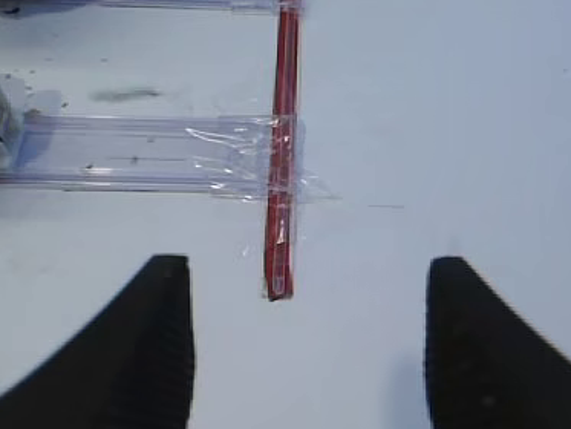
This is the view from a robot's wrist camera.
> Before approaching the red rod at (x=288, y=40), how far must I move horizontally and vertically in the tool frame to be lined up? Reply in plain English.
Go 0.9cm left and 3.4cm down.
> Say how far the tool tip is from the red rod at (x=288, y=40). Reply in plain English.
Distance from the fingertips to the red rod at (x=288, y=40): 26.7cm.
